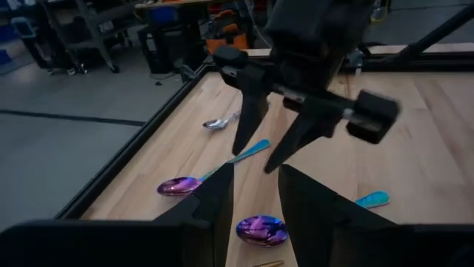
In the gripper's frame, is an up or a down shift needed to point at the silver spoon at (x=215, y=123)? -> down
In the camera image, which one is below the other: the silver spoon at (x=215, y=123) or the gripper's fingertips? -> the gripper's fingertips
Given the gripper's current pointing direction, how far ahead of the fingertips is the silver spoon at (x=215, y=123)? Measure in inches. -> 14.5 in
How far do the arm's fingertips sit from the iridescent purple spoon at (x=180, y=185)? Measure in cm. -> 26.7 cm
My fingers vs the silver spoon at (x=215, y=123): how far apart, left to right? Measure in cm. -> 5.7 cm to the left
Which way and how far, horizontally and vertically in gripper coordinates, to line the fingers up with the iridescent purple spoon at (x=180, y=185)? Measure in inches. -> 3.8 in to the left; 5.2 in down
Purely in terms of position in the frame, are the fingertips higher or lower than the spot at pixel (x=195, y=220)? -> higher
